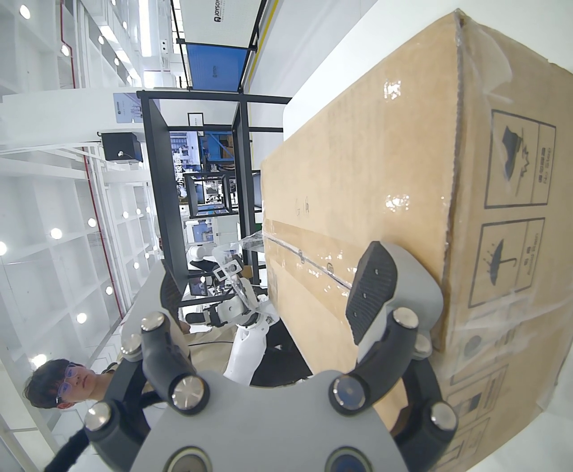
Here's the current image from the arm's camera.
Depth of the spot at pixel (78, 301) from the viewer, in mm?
3636 mm, roughly.
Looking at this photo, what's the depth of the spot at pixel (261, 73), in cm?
299.0 cm or so.
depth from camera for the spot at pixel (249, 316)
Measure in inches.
Roughly 18.0 in.
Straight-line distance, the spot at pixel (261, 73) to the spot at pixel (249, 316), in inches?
Estimated: 142.3 in.
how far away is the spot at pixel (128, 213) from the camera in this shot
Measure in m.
About 4.850 m from the camera.
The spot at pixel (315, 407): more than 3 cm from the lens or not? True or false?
True
